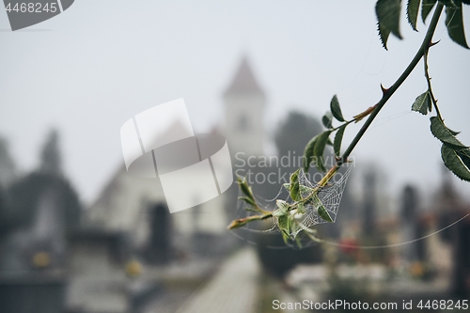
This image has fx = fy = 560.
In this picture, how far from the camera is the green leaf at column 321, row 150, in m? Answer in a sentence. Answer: The depth of the green leaf at column 321, row 150 is 0.456m.
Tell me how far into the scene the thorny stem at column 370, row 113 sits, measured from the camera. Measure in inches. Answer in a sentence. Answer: The camera is separated from the thorny stem at column 370, row 113 by 18.0in.
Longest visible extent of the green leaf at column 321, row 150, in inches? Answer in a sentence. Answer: The estimated length of the green leaf at column 321, row 150 is 1.2in.
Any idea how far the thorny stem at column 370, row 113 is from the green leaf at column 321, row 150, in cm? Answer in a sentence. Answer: Measured in 3D, the distance from the thorny stem at column 370, row 113 to the green leaf at column 321, row 150 is 5.1cm.
